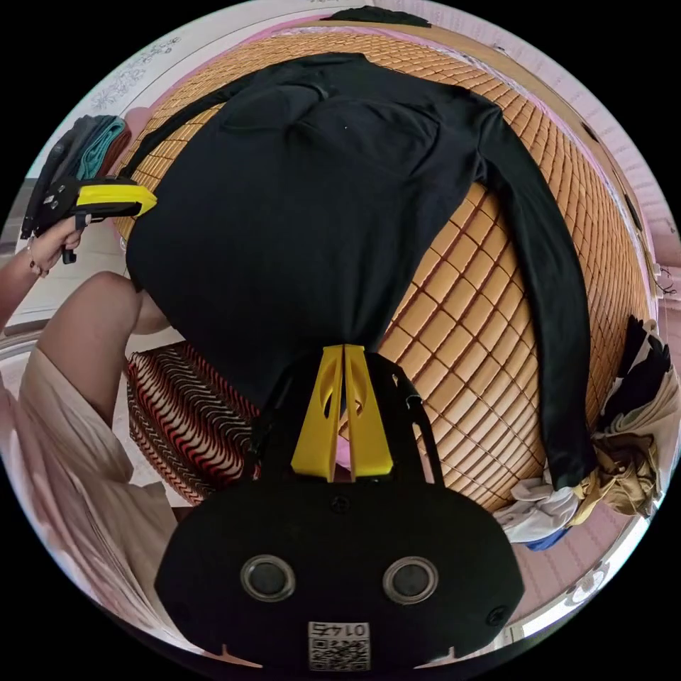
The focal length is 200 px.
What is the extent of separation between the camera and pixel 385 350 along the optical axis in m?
0.176
